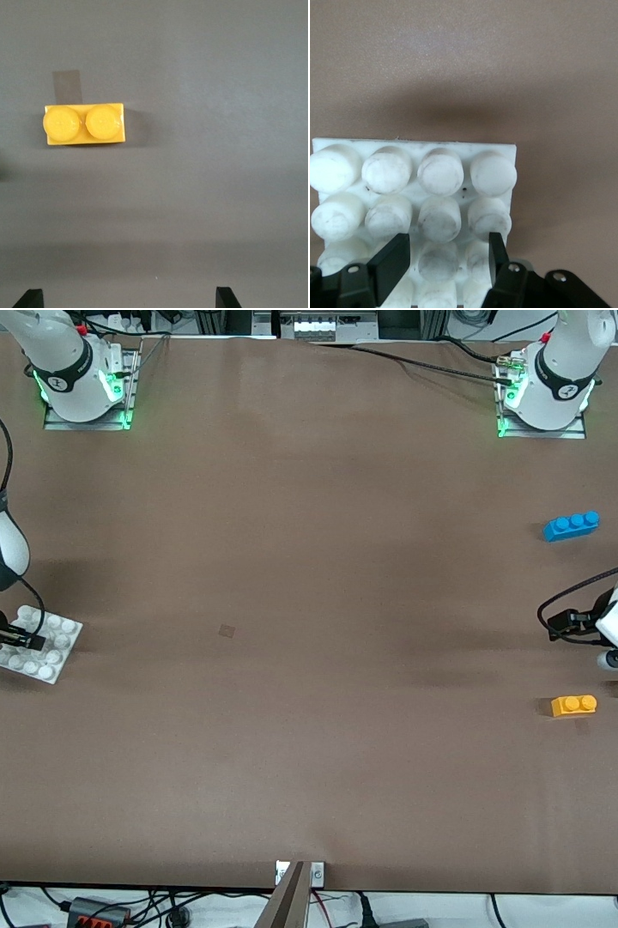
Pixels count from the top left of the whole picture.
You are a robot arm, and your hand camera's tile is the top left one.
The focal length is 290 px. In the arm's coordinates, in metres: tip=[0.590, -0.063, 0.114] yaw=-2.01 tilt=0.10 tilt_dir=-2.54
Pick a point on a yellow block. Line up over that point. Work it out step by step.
Yellow block: pixel (85, 124)
Spot straight below the gripper: (128, 230)
Offset right in the image ≈ -0.032 m
Offset up in the image ≈ 0.100 m
Image right, in the arm's axes = (cos(yaw), sin(yaw)) = (cos(-2.01), sin(-2.01)) = (-0.425, -0.905)
Image up, in the arm's axes = (-sin(yaw), cos(yaw)) = (0.905, -0.425)
Move = offset right * image right + offset up * image up = -0.032 * (-0.425, -0.905) + 0.100 * (0.905, -0.425) = (0.104, -0.014) m
Target = tip + move = (0.590, -0.063) + (0.104, -0.014) = (0.694, -0.077) m
Length of the move = sqrt(0.104^2 + (-0.014)^2) = 0.105 m
Lined up before moving (within 0.02 m)? 0.105 >= 0.02, so no
